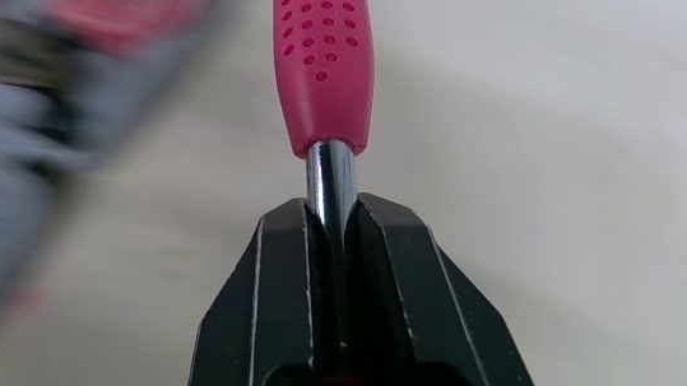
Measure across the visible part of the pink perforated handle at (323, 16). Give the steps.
Real span ≈ 2.1 cm
Opposite edges: (274, 17), (367, 16)
Apparent span = sqrt((367 - 274)^2 + (17 - 16)^2) = 93 px
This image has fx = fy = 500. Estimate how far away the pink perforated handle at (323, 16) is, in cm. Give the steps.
Depth = focal length * real span / apparent span = 500 * 2.1 / 93 = 11.3 cm
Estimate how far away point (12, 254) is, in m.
0.148
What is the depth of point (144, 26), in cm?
19.0
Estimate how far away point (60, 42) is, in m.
0.190
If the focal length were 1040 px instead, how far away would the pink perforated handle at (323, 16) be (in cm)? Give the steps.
Depth = focal length * real span / apparent span = 1040 * 2.1 / 93 = 23.5 cm
